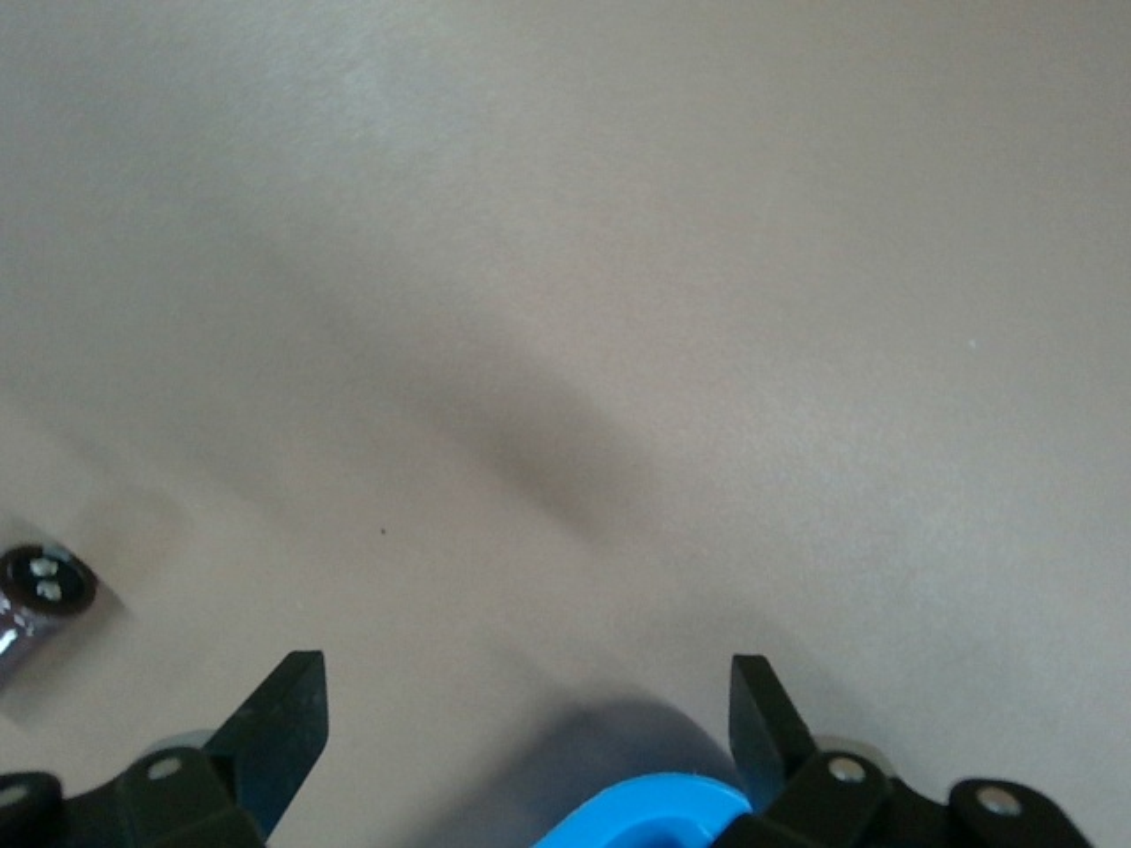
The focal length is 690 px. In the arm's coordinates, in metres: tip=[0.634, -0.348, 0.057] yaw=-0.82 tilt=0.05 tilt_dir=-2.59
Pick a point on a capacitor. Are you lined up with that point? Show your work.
Capacitor: at (48, 587)
Going straight down, the gripper lands at: (542, 592)
Error right in the picture: about -0.155 m
Error up in the picture: about 0.010 m
Picture right, in the arm's axes = (cos(yaw), sin(yaw)) = (cos(-0.82), sin(-0.82)) = (0.682, -0.731)
Picture up, in the arm's axes = (-sin(yaw), cos(yaw)) = (0.731, 0.682)
Move = error right * picture right + error up * picture up = -0.155 * (0.682, -0.731) + 0.010 * (0.731, 0.682) = (-0.098, 0.120) m
Goal = tip + move = (0.634, -0.348) + (-0.098, 0.120) = (0.536, -0.228) m
Length of the move = sqrt((-0.098)^2 + 0.120^2) = 0.155 m
Lined up (within 0.02 m)? 0.155 >= 0.02, so no
